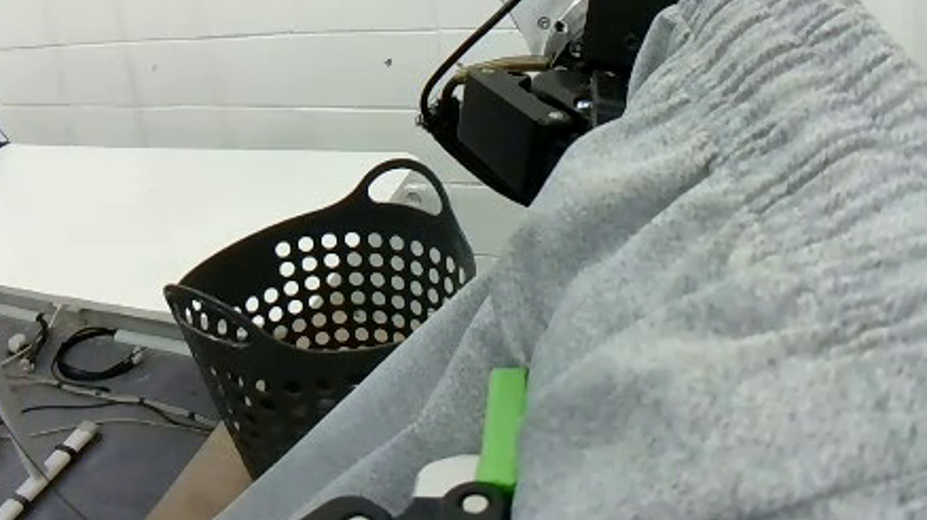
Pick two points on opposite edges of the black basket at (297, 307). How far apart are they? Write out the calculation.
Actual span ≈ 24.5 cm
Edges: (205, 382), (466, 241)
Span in pixels = √((466 - 205)² + (382 - 241)²) = 297 px
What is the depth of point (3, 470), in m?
1.849
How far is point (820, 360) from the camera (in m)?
0.076
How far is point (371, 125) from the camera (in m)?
1.846
